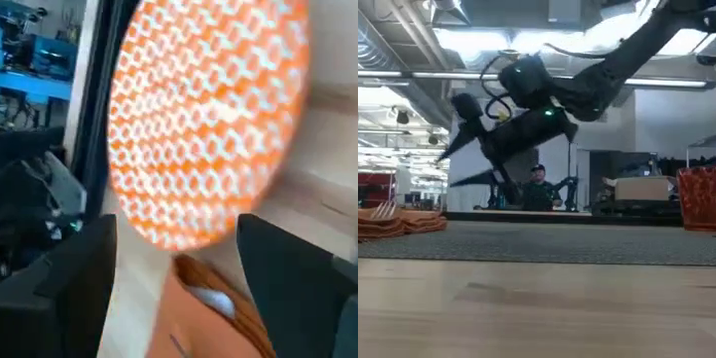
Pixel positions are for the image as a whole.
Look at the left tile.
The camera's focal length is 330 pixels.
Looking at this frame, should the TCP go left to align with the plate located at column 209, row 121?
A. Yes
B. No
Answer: B. No
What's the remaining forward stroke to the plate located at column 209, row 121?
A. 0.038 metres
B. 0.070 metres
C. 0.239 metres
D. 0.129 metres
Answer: D. 0.129 metres
